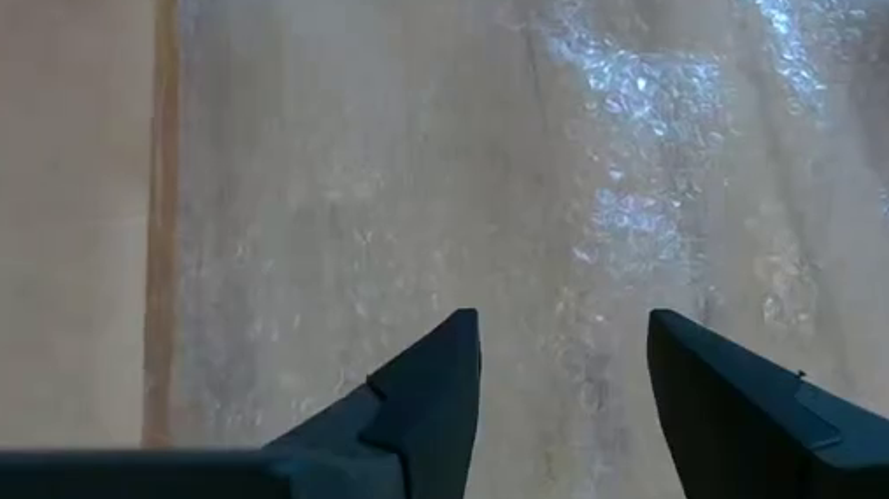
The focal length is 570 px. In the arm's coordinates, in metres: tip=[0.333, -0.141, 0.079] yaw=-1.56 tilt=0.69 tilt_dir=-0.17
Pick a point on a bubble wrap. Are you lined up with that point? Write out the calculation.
Bubble wrap: pixel (570, 123)
Spot straight below the gripper: (518, 376)
Gap right in the picture ≈ 0.019 m
Gap up in the picture ≈ 0.091 m
Picture right, in the arm's axes = (cos(yaw), sin(yaw)) = (cos(-1.56), sin(-1.56)) = (0.011, -1.000)
Picture up, in the arm's axes = (-sin(yaw), cos(yaw)) = (1.000, 0.011)
Move = gap right · picture right + gap up · picture up = 0.019 · (0.011, -1.000) + 0.091 · (1.000, 0.011) = (0.091, -0.018) m
Target = tip + move = (0.333, -0.141) + (0.091, -0.018) = (0.424, -0.159) m
Distance to move = √(0.091² + (-0.018)²) = 0.093 m
Lined up (within 0.02 m)? 0.093 ≥ 0.02, so no
